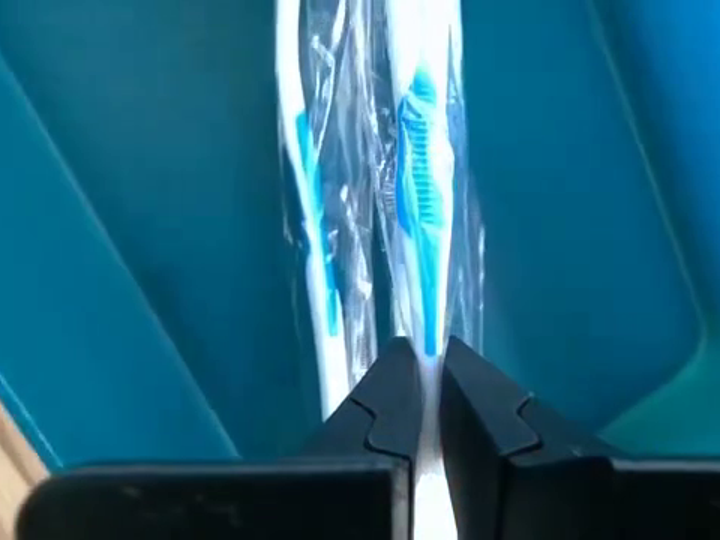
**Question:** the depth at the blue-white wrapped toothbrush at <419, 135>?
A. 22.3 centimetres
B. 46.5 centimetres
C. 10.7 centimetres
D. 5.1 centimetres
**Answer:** C

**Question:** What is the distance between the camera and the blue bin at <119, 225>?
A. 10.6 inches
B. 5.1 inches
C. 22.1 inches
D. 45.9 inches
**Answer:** B

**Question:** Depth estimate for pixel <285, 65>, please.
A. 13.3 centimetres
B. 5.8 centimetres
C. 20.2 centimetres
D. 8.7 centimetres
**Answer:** A

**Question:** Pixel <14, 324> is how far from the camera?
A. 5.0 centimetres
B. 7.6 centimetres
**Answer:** B

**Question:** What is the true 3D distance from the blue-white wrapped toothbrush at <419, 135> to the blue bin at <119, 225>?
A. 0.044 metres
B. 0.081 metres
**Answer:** B

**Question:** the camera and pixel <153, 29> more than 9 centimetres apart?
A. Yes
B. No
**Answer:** A

